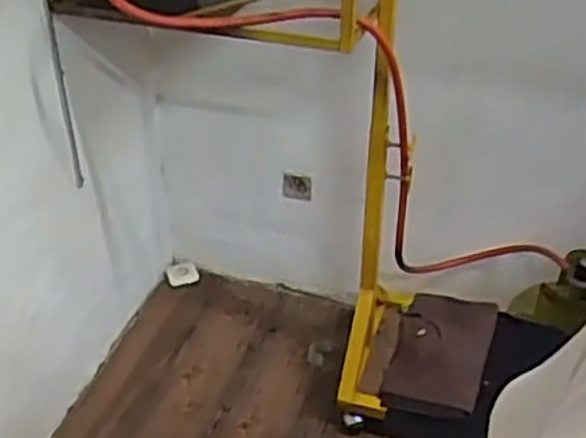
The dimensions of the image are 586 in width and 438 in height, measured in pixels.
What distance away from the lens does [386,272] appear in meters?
2.030

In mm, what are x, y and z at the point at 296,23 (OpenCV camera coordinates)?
(6, -330, 1407)

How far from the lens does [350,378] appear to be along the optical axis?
1.896 m

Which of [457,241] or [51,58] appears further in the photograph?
[457,241]

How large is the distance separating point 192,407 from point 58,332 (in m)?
0.363

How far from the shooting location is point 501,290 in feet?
6.823

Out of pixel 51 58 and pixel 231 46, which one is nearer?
pixel 51 58

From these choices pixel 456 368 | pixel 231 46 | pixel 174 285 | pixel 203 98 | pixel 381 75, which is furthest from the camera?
pixel 174 285

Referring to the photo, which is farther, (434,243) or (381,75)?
(434,243)

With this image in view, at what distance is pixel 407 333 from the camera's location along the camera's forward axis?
140.9 centimetres

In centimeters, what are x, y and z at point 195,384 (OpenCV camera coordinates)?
(-24.1, 41.0, 205.7)

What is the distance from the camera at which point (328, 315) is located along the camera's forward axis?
2292 mm

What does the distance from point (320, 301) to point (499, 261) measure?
528mm

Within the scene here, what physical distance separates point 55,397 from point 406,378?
3.185 ft

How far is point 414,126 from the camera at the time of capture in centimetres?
169.4

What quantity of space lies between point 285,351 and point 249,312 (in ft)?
0.556

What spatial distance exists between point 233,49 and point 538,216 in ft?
2.701

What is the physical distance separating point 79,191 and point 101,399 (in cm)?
52.2

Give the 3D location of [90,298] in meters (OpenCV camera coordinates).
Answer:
(-0.487, 0.193, 2.007)

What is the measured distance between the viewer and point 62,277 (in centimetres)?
190.2

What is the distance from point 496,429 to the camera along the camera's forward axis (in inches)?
17.55

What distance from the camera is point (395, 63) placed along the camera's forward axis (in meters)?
1.597

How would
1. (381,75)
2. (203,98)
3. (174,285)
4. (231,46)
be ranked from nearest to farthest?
(381,75) → (231,46) → (203,98) → (174,285)
